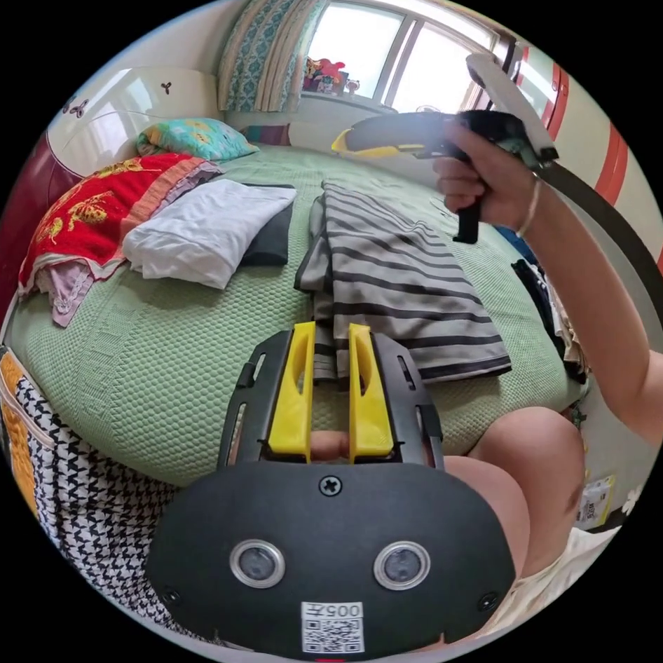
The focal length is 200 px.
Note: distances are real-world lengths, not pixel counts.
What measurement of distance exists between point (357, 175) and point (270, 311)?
1.052m

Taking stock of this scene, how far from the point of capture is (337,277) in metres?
0.245

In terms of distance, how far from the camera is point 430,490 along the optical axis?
4.2 centimetres

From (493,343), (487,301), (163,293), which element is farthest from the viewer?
(487,301)

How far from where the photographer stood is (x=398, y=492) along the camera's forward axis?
0.142 feet

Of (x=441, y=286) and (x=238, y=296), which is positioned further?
(x=441, y=286)

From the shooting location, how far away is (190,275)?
227 mm

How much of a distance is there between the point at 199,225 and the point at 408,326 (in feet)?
1.128

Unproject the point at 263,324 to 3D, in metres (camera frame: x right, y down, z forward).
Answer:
(-0.089, -0.010, 0.247)

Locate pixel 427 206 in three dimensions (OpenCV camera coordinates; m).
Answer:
(0.525, -0.688, 0.875)

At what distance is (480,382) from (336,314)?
0.899ft

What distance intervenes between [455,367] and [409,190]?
127.5 cm

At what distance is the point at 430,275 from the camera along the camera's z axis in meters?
0.316

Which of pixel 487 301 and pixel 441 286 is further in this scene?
pixel 487 301

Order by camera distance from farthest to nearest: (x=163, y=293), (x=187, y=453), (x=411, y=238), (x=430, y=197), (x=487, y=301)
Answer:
(x=430, y=197)
(x=487, y=301)
(x=411, y=238)
(x=163, y=293)
(x=187, y=453)

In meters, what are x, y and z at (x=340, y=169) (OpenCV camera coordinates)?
(0.051, -0.903, 0.883)

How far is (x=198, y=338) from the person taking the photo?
0.213 metres

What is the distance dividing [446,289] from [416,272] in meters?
0.061

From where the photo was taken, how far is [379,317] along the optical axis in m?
0.238

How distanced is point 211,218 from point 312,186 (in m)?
0.494

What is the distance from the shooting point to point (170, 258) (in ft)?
0.685

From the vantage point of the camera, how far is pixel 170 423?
157 millimetres

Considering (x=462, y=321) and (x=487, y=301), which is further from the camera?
(x=487, y=301)
